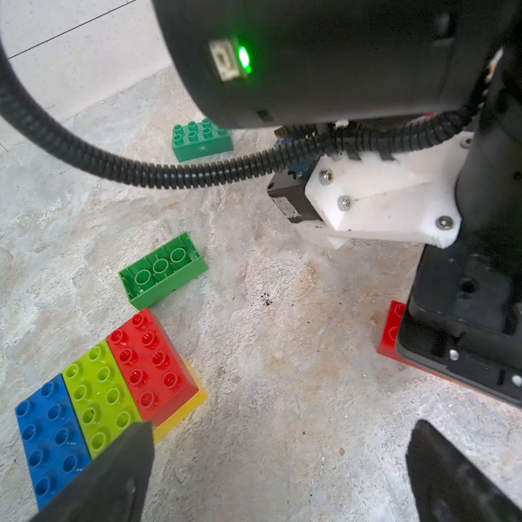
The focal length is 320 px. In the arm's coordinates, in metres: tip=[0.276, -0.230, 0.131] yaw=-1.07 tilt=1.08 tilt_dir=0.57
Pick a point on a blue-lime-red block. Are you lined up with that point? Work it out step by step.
Blue-lime-red block: pixel (56, 453)
Going straight down, the gripper lands at: (308, 459)
Error right in the image ≈ -0.138 m
Error up in the image ≈ 0.002 m
Image right, in the arm's axes = (cos(yaw), sin(yaw)) = (cos(-1.07), sin(-1.07)) = (0.480, -0.877)
Image up, in the arm's axes = (-sin(yaw), cos(yaw)) = (0.877, 0.480)
Move = error right · image right + error up · image up = -0.138 · (0.480, -0.877) + 0.002 · (0.877, 0.480) = (-0.064, 0.122) m
New position = tip + move = (0.276, -0.230) + (-0.064, 0.122) = (0.212, -0.108) m
Length of the move = √((-0.064)² + 0.122²) = 0.138 m
Lined up (within 0.02 m)? 0.138 ≥ 0.02, so no
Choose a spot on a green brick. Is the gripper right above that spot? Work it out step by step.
Green brick: pixel (174, 265)
Going straight down, the gripper lands at: (308, 459)
Error right in the image ≈ -0.102 m
Error up in the image ≈ 0.126 m
Image right, in the arm's axes = (cos(yaw), sin(yaw)) = (cos(-1.07), sin(-1.07)) = (0.480, -0.877)
Image up, in the arm's axes = (-sin(yaw), cos(yaw)) = (0.877, 0.480)
Move = error right · image right + error up · image up = -0.102 · (0.480, -0.877) + 0.126 · (0.877, 0.480) = (0.062, 0.150) m
New position = tip + move = (0.276, -0.230) + (0.062, 0.150) = (0.338, -0.080) m
Length of the move = √(0.062² + 0.150²) = 0.162 m
Lined up (within 0.02 m)? 0.162 ≥ 0.02, so no
